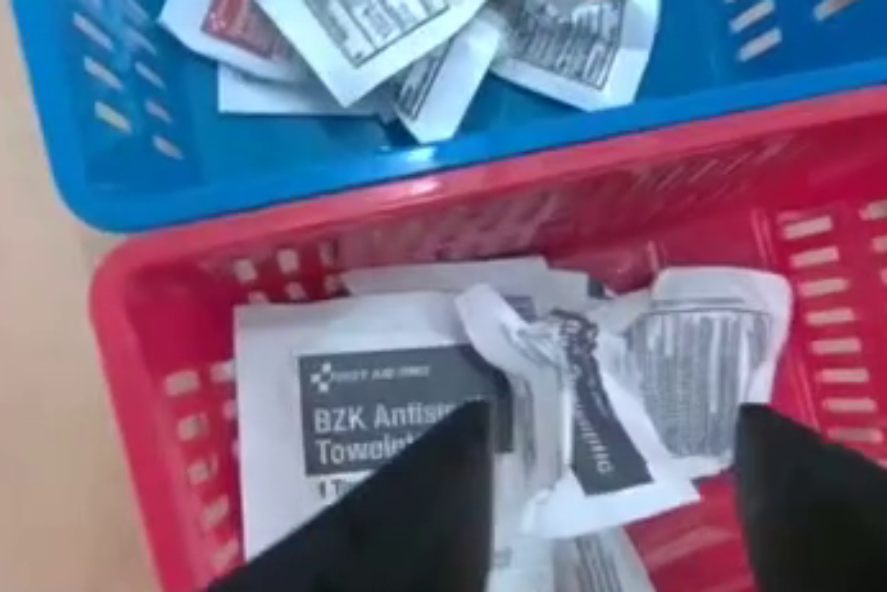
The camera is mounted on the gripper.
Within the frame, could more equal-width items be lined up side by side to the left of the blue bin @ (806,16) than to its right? yes
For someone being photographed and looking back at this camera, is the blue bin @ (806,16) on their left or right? left
